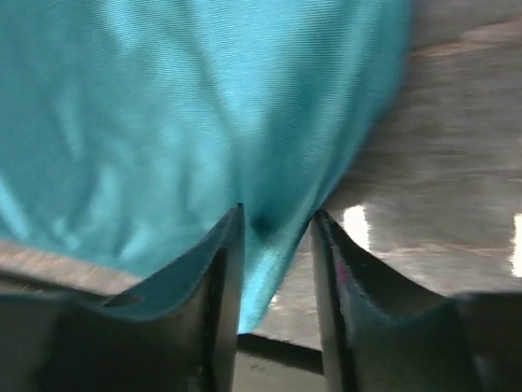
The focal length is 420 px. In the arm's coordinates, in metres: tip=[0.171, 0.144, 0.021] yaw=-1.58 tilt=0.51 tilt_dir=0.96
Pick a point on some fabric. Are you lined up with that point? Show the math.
Fabric: at (159, 61)
Going straight down, the gripper lands at: (284, 206)
Offset right in the image ≈ -0.049 m
Offset up in the image ≈ 0.046 m
Image right, in the arm's axes = (cos(yaw), sin(yaw)) = (cos(-1.58), sin(-1.58)) = (-0.009, -1.000)
Image up, in the arm's axes = (-sin(yaw), cos(yaw)) = (1.000, -0.009)
Move = offset right × image right + offset up × image up = -0.049 × (-0.009, -1.000) + 0.046 × (1.000, -0.009) = (0.046, 0.049) m
Target = tip + move = (0.171, 0.144) + (0.046, 0.049) = (0.217, 0.193) m
Distance to move = √(0.046² + 0.049²) = 0.067 m
Lined up (within 0.02 m)? 0.067 ≥ 0.02, so no
